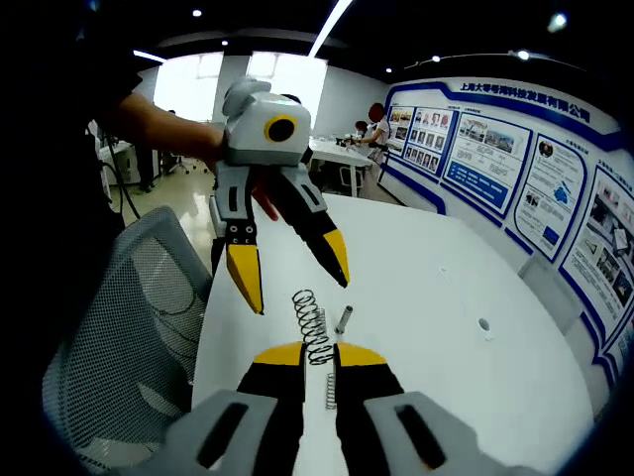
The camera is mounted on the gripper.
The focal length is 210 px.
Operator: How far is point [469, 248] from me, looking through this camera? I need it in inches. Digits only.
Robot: 29.1
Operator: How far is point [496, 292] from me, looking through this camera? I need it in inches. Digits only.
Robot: 19.7
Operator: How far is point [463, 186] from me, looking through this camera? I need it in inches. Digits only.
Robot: 83.7
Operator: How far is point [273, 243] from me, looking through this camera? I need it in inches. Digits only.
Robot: 19.2
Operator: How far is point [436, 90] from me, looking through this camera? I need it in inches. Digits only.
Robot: 91.1
